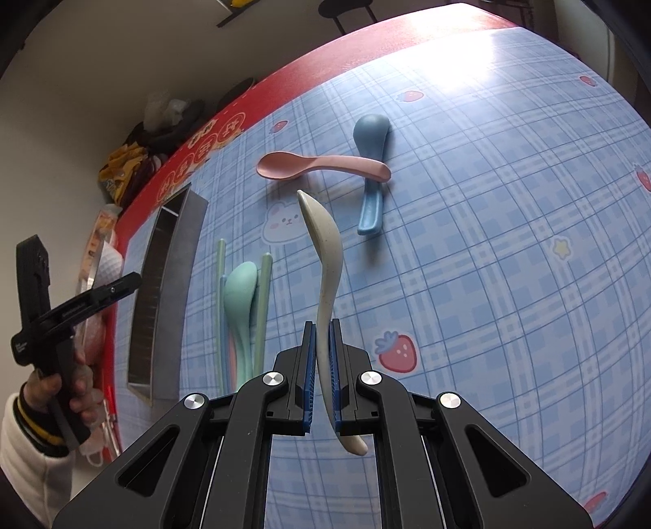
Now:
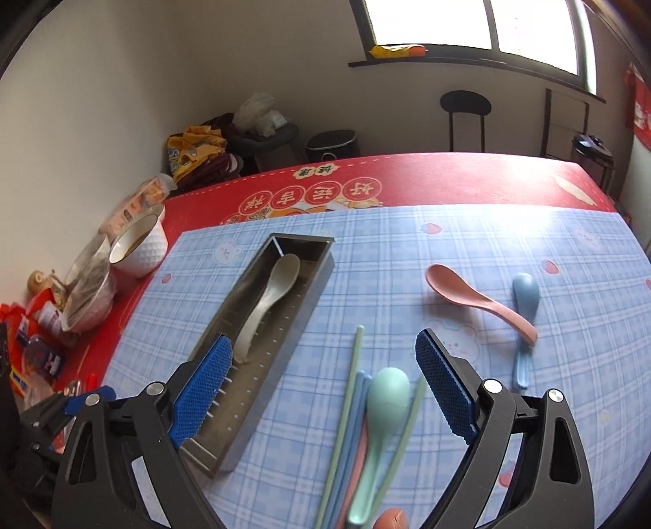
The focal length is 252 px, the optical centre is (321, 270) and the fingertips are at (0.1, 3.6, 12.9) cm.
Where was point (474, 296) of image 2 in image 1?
[304, 162]
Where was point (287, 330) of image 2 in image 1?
[173, 269]
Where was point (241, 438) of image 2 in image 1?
[169, 369]
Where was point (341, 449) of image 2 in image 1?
[221, 351]
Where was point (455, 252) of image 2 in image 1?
[297, 134]
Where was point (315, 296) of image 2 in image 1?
[192, 234]
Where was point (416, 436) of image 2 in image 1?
[272, 321]
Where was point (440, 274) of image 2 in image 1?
[270, 161]
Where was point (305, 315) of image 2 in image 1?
[188, 252]
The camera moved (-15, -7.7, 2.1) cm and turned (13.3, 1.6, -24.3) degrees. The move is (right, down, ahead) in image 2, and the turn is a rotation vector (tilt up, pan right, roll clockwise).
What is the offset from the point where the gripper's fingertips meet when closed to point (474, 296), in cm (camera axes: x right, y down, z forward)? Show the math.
Same point in image 1: (304, 162)
Lens distortion: too large to triangulate
Depth ≈ 22.7 cm
Right of the camera ≈ 16.1 cm
Down from the camera ≈ 2.7 cm
Offset = (right, down, depth) − fingertips = (16.1, 2.7, 22.7) − (0.1, 3.6, 12.9) = (16.0, -0.9, 9.8) cm
Would closing now pinch that exact spot? no
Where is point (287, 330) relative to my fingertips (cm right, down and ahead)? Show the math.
Same point in image 1: (173, 269)
Lens distortion: too large to triangulate
Depth ≈ 22.9 cm
Right of the camera = (x − centre x) × depth ÷ focal length = (287 − 321) × 22.9 ÷ 252 = -3.1 cm
Down from the camera = (y − centre y) × depth ÷ focal length = (330 − 270) × 22.9 ÷ 252 = 5.5 cm
Offset = (right, down, depth) − fingertips = (-3.1, 5.5, 22.9) − (0.1, 3.6, 12.9) = (-3.2, 1.9, 10.0) cm
Would closing now pinch that exact spot? no
